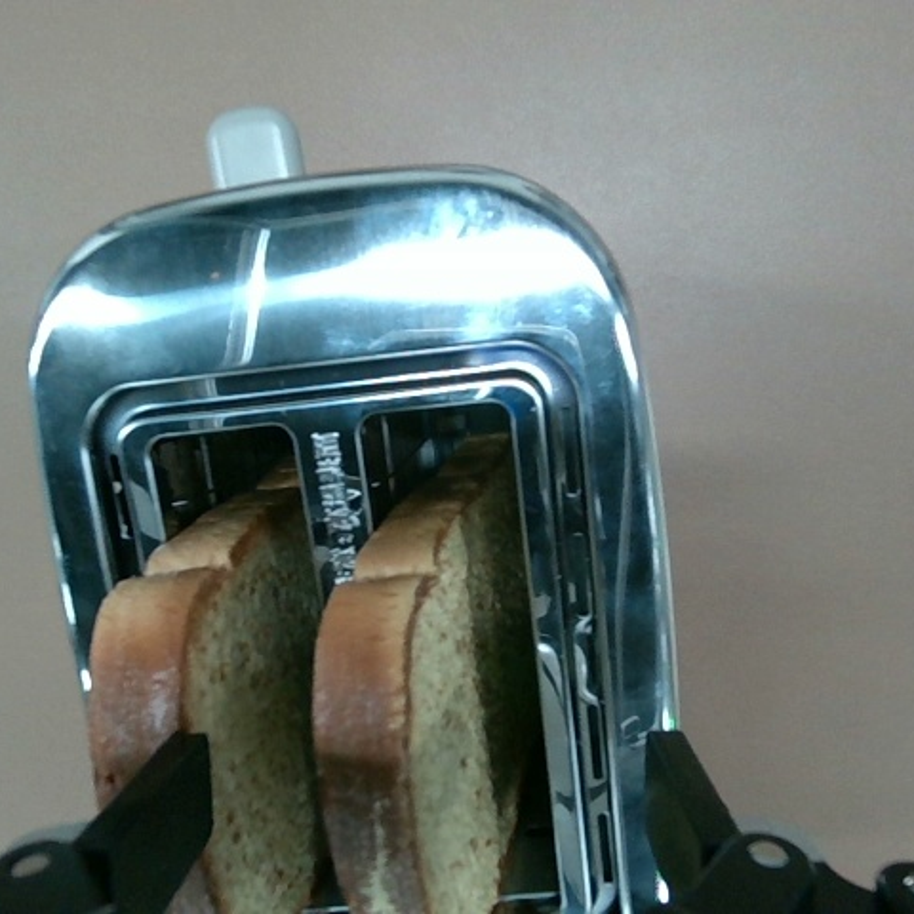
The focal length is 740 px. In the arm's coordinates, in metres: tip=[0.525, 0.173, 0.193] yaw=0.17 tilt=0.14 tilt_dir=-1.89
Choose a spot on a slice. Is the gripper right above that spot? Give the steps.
Slice: at (425, 680)
Going straight down, the gripper lands at: (429, 744)
Gap right in the picture ≈ 0.002 m
Gap up in the picture ≈ 0.021 m
Picture right, in the arm's axes = (cos(yaw), sin(yaw)) = (cos(0.17), sin(0.17)) = (0.986, 0.169)
Picture up, in the arm's axes = (-sin(yaw), cos(yaw)) = (-0.169, 0.986)
Move = gap right · picture right + gap up · picture up = 0.002 · (0.986, 0.169) + 0.021 · (-0.169, 0.986) = (-0.002, 0.021) m
Target = tip + move = (0.525, 0.173) + (-0.002, 0.021) = (0.523, 0.194) m
Length of the move = √((-0.002)² + 0.021²) = 0.021 m
Lined up (within 0.02 m)? 0.021 ≥ 0.02, so no
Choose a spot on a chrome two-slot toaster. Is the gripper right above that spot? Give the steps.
Chrome two-slot toaster: at (341, 324)
Going straight down, the gripper lands at: (429, 744)
Gap right in the picture ≈ -0.019 m
Gap up in the picture ≈ 0.092 m
Picture right, in the arm's axes = (cos(yaw), sin(yaw)) = (cos(0.17), sin(0.17)) = (0.986, 0.169)
Picture up, in the arm's axes = (-sin(yaw), cos(yaw)) = (-0.169, 0.986)
Move = gap right · picture right + gap up · picture up = -0.019 · (0.986, 0.169) + 0.092 · (-0.169, 0.986) = (-0.034, 0.088) m
Target = tip + move = (0.525, 0.173) + (-0.034, 0.088) = (0.491, 0.261) m
Length of the move = √((-0.034)² + 0.088²) = 0.094 m
Lined up (within 0.02 m)? 0.094 ≥ 0.02, so no
